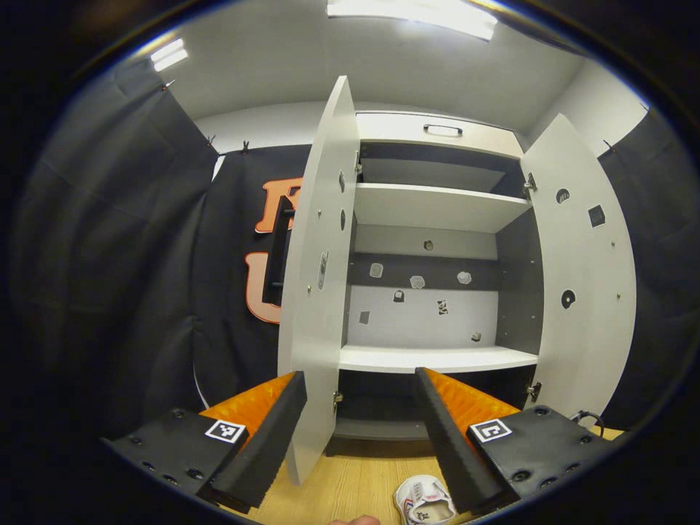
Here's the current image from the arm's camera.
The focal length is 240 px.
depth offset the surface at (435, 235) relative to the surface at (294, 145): -0.400 m
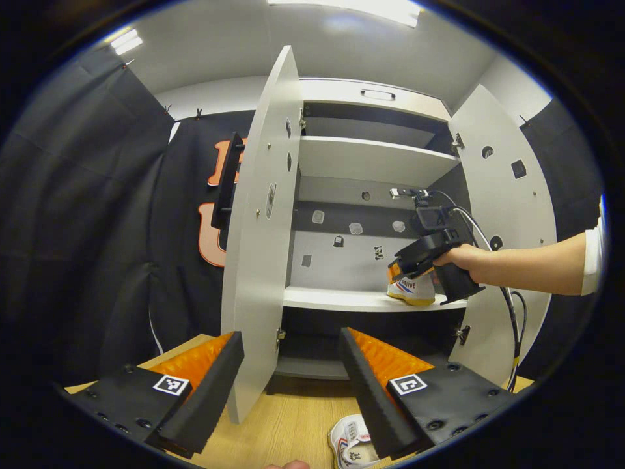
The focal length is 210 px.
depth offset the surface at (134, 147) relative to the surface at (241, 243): 0.454 m
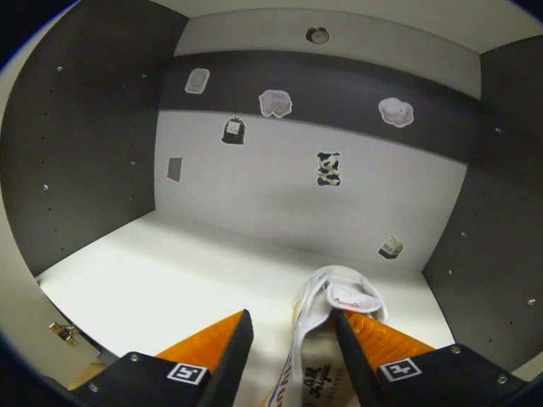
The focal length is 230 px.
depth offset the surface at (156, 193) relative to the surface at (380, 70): 0.162 m
